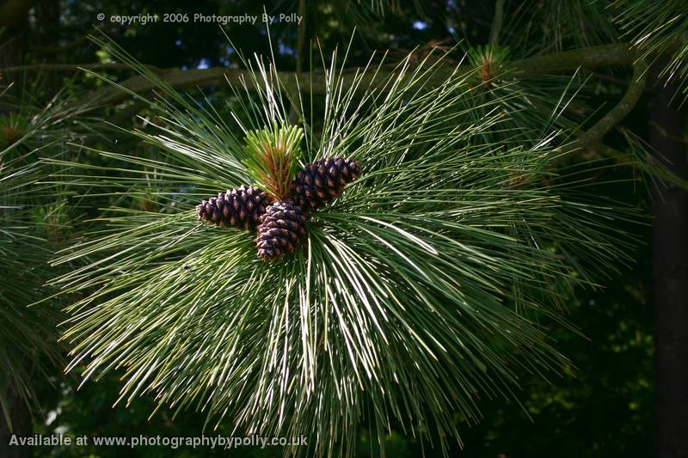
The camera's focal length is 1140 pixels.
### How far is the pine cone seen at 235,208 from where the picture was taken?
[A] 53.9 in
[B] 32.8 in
B

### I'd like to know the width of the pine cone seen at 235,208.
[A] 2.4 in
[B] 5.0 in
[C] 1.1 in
C

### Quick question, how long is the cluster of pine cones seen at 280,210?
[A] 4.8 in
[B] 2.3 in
A

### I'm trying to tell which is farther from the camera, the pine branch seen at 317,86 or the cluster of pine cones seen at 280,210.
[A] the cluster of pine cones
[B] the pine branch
B

